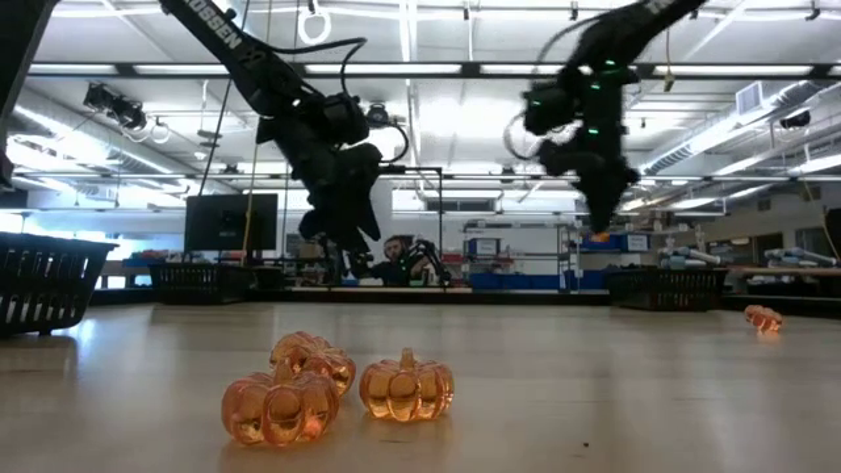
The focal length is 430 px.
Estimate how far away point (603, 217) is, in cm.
56.7
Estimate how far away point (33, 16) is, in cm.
42.0
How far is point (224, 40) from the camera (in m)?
0.526
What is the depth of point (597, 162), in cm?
50.1
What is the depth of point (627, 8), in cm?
55.0
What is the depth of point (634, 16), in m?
0.544
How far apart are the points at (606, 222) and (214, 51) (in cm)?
55.8
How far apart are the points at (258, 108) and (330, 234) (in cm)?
19.5
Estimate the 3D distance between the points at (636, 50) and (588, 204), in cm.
21.7
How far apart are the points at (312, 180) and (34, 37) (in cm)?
30.2
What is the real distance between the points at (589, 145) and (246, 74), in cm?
45.0
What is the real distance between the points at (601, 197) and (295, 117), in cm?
41.7
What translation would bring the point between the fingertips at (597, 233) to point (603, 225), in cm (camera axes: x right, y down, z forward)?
0.9, -1.1, 0.0
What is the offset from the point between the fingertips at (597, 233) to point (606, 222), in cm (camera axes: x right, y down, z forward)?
1.2, -1.4, -0.2
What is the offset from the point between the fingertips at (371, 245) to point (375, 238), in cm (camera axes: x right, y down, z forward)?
0.7, -0.9, -2.1
